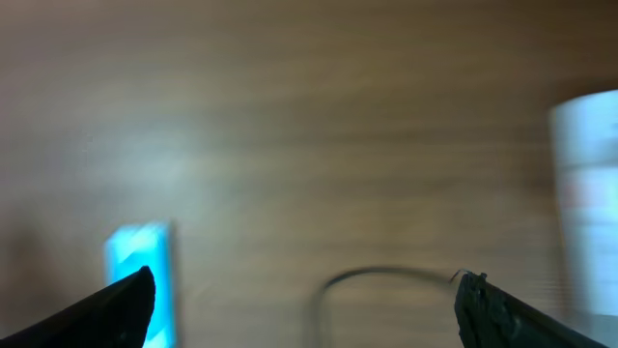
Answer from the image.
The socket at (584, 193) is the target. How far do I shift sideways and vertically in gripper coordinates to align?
Right: 21.4 cm, down: 4.2 cm.

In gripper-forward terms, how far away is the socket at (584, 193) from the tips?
14.1 cm.

